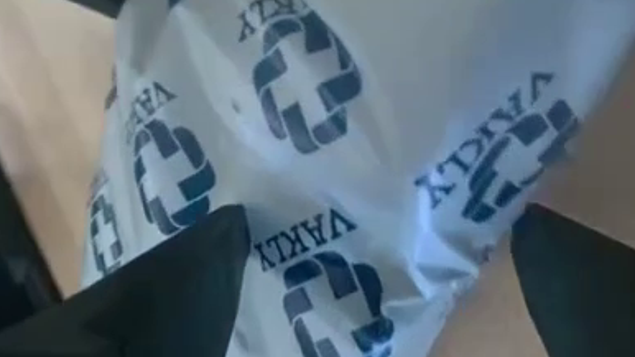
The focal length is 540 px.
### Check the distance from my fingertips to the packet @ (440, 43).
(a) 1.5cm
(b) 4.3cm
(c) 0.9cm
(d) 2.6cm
(b) 4.3cm

